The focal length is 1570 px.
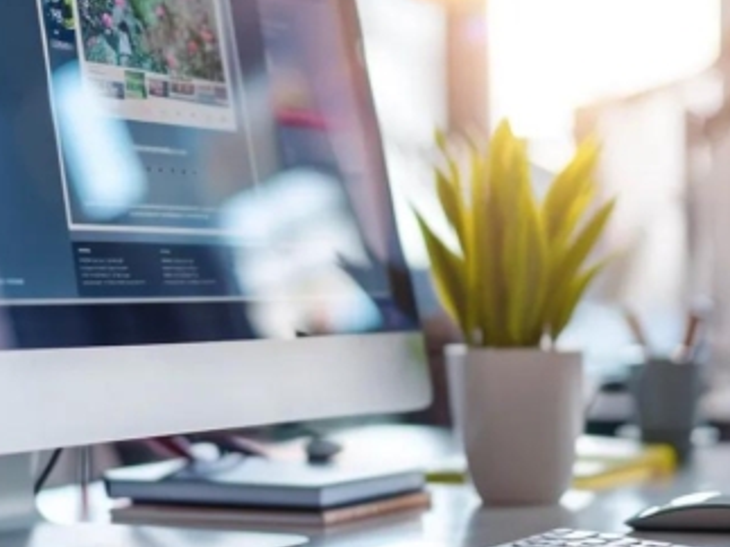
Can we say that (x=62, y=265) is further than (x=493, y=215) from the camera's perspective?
No

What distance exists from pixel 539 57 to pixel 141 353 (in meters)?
4.83

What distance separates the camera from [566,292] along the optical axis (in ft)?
3.93

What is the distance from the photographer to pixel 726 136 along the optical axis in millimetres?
2871

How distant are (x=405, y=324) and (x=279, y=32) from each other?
0.81ft

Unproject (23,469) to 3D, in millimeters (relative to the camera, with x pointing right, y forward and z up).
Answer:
(-219, 1006, -126)

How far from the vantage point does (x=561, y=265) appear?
120 cm

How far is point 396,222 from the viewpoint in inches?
48.9

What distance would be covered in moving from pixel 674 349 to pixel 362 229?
58 centimetres

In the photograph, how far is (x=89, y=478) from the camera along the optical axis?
125 centimetres

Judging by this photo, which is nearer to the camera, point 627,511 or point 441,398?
point 627,511

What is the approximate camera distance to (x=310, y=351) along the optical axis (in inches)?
42.9

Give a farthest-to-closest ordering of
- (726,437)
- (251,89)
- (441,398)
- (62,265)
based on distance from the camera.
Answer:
(726,437) > (441,398) > (251,89) > (62,265)

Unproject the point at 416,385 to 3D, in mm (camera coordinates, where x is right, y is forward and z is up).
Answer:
(40, 1204, -86)

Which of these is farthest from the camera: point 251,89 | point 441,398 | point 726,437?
point 726,437

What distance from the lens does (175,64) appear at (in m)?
1.00

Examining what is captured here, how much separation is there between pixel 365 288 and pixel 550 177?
0.57 ft

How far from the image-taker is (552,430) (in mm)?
1158

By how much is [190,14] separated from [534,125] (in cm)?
37

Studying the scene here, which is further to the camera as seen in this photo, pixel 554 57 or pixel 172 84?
pixel 554 57

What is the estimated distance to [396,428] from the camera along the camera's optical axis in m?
1.93

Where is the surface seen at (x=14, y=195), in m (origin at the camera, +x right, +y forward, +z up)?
(-0.19, 0.86, 0.04)

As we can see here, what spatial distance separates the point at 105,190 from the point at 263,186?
169mm
